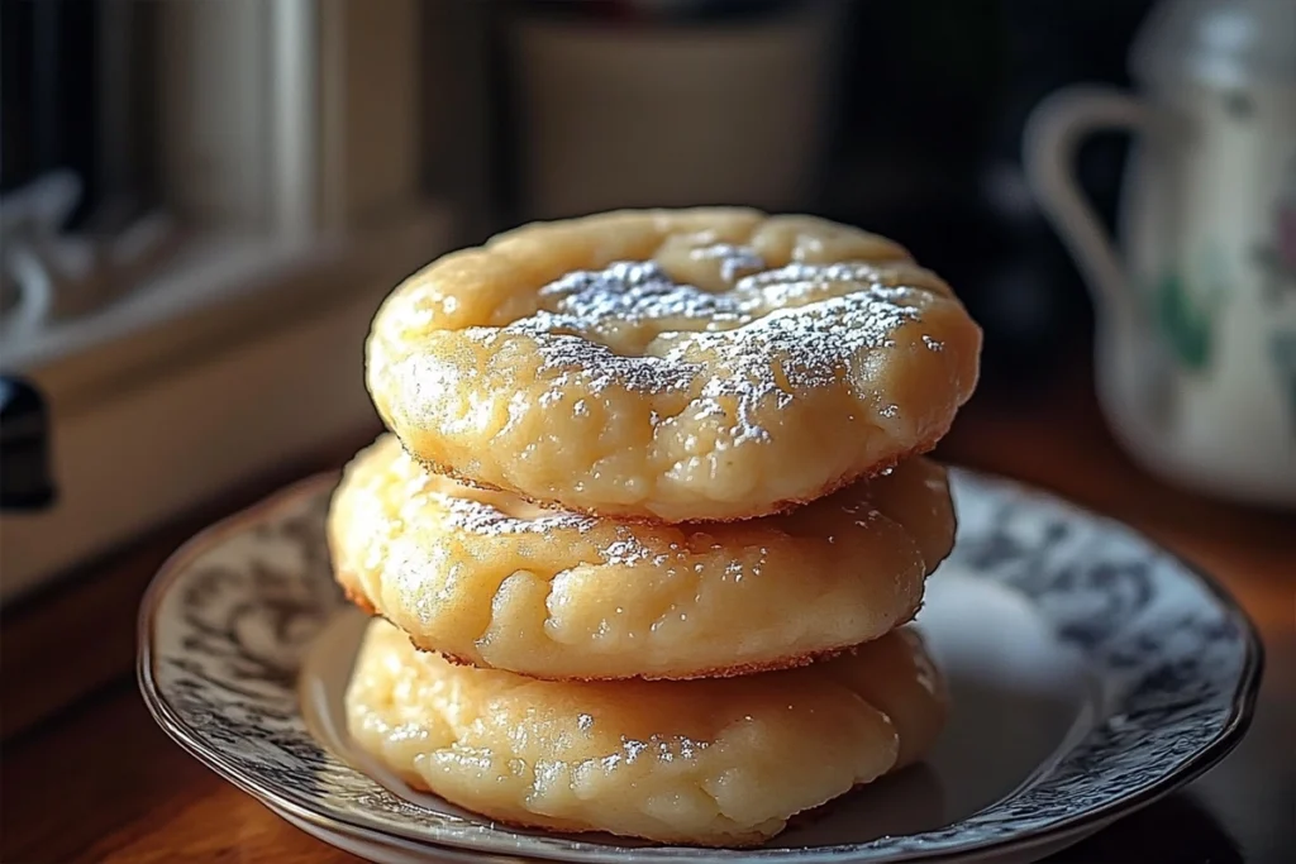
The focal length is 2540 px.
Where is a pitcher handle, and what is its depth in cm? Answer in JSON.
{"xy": [1062, 182], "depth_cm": 48.2}
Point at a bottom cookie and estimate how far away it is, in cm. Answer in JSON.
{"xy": [647, 740], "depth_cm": 33.0}
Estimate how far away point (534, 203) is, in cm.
55.4
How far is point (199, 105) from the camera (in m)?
0.487
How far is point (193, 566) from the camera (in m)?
0.389
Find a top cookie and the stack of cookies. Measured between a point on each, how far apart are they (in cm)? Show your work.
Top cookie: pixel (672, 364), depth: about 33.0 cm
Stack of cookies: pixel (656, 520), depth: about 32.9 cm
Gap across the image: about 2.0 cm
Depth gap = 33.0 - 32.9 = 0.1 cm
Straight-line distance = sqrt(gap across the image^2 + depth gap^2) = sqrt(2.0^2 + 0.1^2) = 2.0 cm
